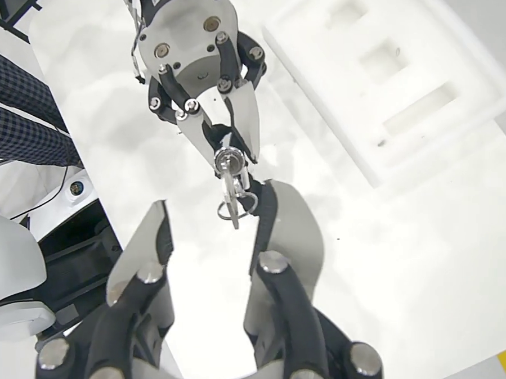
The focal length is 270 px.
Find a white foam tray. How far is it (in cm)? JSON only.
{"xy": [398, 77], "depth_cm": 35.1}
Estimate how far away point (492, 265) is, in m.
0.337
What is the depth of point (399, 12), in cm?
34.7
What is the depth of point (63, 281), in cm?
83.2
